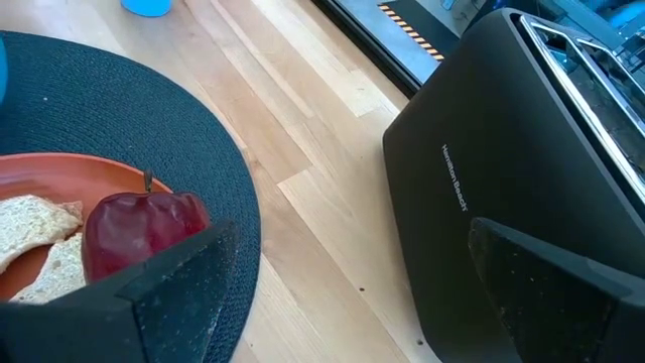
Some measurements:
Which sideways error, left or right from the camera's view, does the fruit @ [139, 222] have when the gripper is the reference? left
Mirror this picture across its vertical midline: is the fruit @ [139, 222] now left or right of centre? right
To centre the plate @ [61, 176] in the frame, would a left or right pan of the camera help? left
